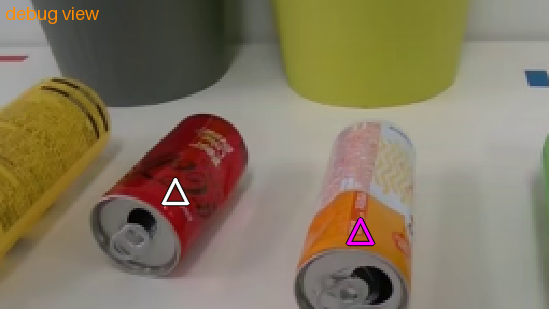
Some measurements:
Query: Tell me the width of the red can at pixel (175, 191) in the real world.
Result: 52 mm.
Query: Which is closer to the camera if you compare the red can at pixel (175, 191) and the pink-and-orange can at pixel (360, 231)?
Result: The pink-and-orange can.
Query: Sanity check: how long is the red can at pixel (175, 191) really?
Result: 111 mm.
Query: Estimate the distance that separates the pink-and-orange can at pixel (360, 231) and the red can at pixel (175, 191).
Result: 108 mm.
